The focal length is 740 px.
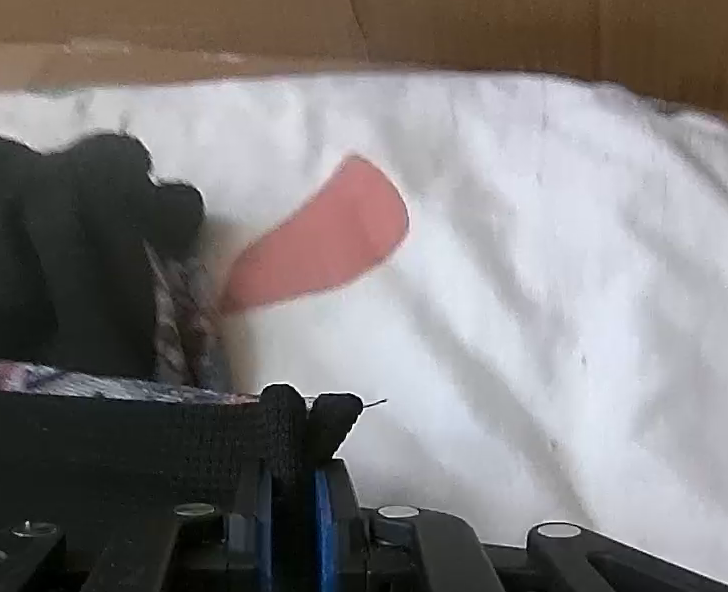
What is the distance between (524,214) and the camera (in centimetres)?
26.1

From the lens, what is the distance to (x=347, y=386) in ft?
0.770

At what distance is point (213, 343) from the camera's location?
24.9 cm

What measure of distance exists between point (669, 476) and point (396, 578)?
0.135m

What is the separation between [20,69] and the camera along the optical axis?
0.439 metres

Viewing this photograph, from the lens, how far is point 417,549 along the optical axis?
89mm

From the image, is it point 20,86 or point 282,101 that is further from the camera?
point 20,86

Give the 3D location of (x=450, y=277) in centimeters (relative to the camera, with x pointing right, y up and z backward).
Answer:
(2.9, 0.6, -25.3)

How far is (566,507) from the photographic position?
0.197 meters

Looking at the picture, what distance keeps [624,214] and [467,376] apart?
0.080 metres

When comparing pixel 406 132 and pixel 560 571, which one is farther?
pixel 406 132

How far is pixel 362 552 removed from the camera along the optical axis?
0.095m

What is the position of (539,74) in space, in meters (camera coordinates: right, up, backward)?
(0.075, 0.093, -0.301)

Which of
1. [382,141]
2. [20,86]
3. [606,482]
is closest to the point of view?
[606,482]

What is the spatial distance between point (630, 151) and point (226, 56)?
0.238 metres

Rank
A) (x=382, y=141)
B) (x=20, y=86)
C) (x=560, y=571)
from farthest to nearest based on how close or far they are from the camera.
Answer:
(x=20, y=86)
(x=382, y=141)
(x=560, y=571)

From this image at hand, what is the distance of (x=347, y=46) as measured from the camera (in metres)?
0.360

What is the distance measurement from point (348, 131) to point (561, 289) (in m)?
0.118

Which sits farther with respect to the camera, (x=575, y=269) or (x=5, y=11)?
(x=5, y=11)

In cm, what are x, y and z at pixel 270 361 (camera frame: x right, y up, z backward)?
(-3.1, -2.2, -24.6)

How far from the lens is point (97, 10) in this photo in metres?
0.413

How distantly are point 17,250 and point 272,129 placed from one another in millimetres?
128

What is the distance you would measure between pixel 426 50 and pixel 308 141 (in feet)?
0.271
